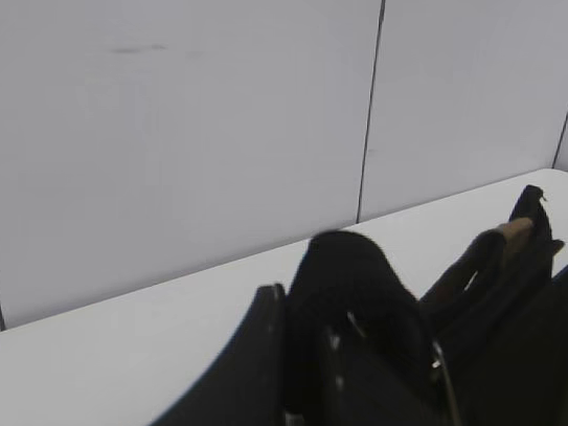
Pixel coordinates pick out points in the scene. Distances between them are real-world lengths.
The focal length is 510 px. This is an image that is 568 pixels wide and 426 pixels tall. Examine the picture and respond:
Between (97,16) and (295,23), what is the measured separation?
17.9 centimetres

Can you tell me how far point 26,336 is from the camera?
19.48 inches

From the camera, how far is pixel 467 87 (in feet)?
2.102

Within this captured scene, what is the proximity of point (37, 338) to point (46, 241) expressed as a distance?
0.305 feet

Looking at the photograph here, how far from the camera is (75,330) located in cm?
50.3

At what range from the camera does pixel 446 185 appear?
2.340ft

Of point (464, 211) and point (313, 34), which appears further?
point (464, 211)

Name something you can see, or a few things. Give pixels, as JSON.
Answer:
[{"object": "bag", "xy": [537, 350]}, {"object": "zipper", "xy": [442, 375]}]

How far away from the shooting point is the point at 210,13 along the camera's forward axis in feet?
1.440

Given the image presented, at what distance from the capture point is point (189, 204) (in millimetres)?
532

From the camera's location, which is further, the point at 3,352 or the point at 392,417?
the point at 3,352

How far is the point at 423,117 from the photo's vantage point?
0.629 m

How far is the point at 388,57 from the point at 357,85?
47 millimetres

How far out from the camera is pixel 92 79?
42.2 centimetres

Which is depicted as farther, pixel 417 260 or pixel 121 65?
pixel 417 260

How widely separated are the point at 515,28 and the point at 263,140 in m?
0.360

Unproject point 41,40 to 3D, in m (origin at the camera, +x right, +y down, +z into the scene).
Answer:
(-0.185, -0.132, 0.391)

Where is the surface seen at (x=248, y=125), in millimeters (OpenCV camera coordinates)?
(-36, -89, 515)
